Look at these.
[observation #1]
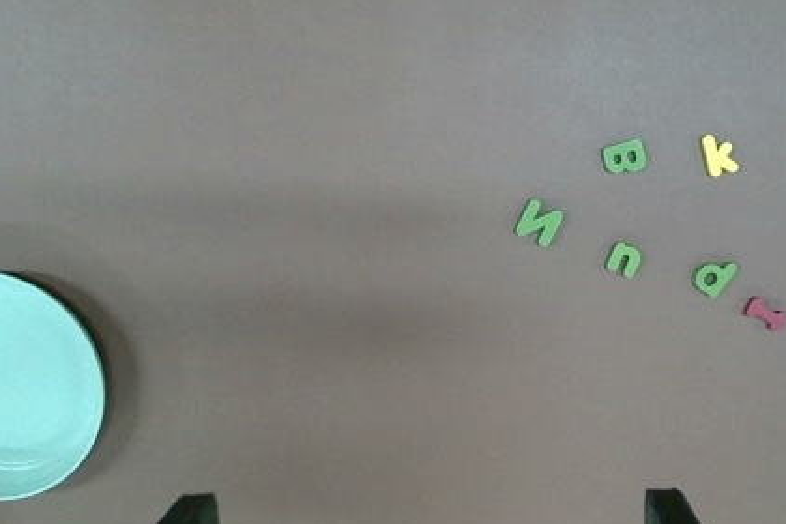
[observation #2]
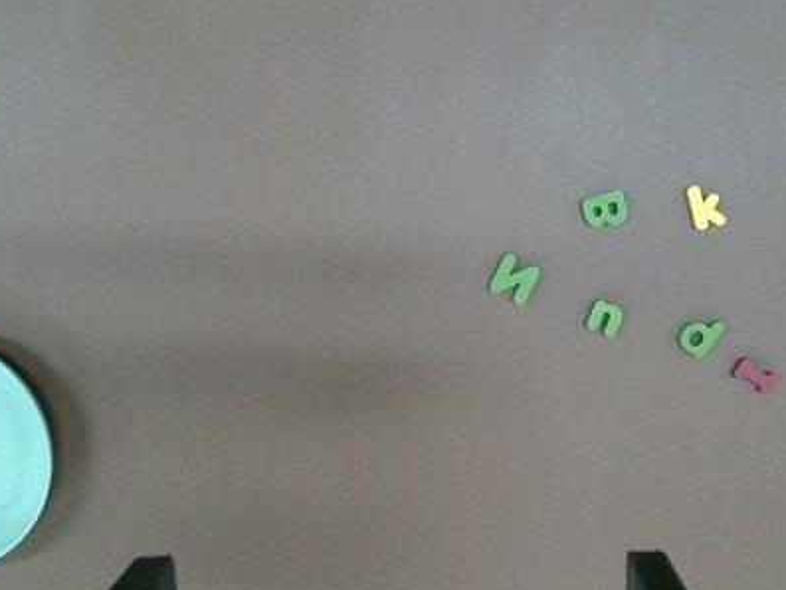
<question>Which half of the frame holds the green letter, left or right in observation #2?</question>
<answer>right</answer>
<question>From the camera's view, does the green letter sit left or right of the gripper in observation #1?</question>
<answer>right</answer>
